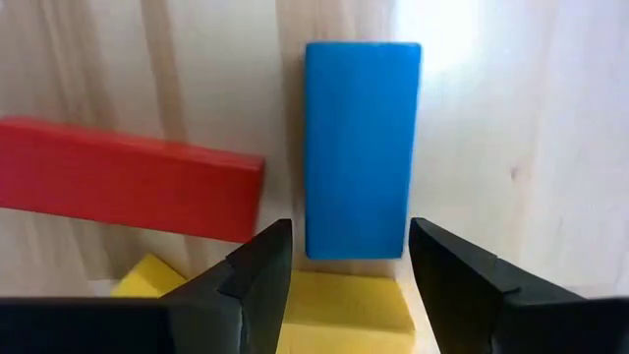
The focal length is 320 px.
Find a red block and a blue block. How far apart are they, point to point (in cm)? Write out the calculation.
Red block: at (128, 187), depth: about 10.4 cm
Blue block: at (361, 147), depth: about 8.6 cm
Difference in the image plane: about 7.5 cm
Depth difference = 10.4 - 8.6 = 1.8 cm
Distance = sqrt(difference in the image plane^2 + depth difference^2) = sqrt(7.5^2 + 1.8^2) = 7.7 cm
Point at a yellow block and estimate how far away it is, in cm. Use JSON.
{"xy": [344, 299], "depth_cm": 11.6}
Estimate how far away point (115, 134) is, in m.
0.11
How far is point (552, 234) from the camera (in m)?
0.12
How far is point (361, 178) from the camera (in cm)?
8.8
